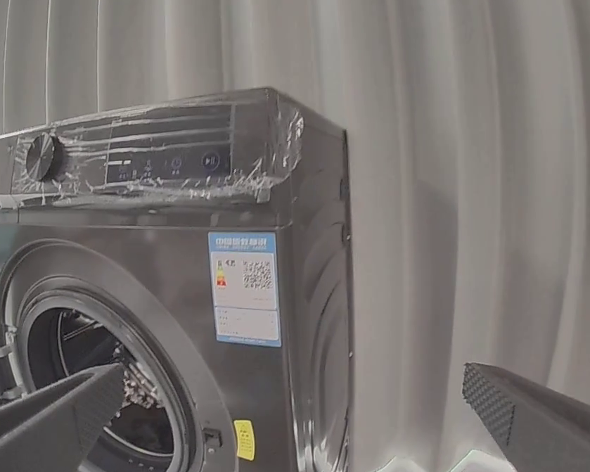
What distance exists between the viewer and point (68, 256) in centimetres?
41.3

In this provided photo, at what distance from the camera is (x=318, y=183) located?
1.495 feet

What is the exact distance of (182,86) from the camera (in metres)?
0.796

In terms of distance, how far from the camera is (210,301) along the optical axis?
13.91 inches

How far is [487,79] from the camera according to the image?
2.106 ft

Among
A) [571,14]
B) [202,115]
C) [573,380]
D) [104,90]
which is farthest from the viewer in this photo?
[104,90]

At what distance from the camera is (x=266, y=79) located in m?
0.741

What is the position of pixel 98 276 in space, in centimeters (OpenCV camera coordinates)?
(-23.1, 5.2, 40.3)

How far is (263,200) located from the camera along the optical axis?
31.7 cm

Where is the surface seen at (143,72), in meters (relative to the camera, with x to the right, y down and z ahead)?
(-0.381, -0.401, 0.814)

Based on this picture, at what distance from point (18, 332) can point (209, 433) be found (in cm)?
34.7

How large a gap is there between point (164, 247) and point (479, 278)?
0.635 m

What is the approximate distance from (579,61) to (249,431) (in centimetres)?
82.5

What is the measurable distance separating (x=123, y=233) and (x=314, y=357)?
0.256 meters

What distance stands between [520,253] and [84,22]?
3.987 ft

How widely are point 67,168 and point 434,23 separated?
0.683 m

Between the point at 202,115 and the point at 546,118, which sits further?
the point at 546,118

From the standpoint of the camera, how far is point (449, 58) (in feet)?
2.001

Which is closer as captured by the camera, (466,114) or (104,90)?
(466,114)

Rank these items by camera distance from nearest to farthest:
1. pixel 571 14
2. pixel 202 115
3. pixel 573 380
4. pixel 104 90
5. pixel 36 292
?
pixel 202 115 → pixel 36 292 → pixel 571 14 → pixel 573 380 → pixel 104 90

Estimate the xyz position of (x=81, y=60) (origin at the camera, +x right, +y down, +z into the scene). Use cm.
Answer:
(-57.4, -45.5, 81.6)

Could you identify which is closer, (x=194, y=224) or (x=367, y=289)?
(x=194, y=224)

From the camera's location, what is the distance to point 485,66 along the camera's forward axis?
63.4 cm
